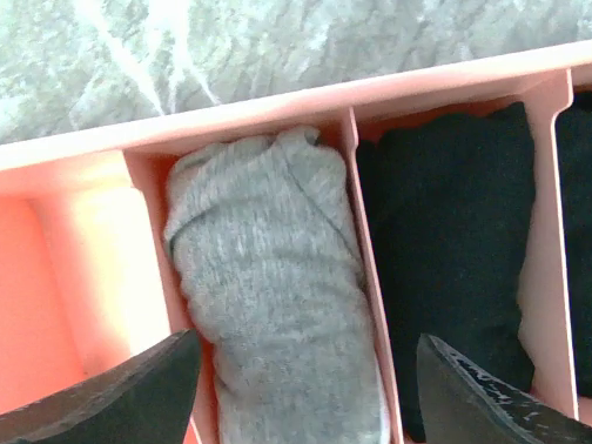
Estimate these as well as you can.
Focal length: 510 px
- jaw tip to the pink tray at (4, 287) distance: 11 centimeters
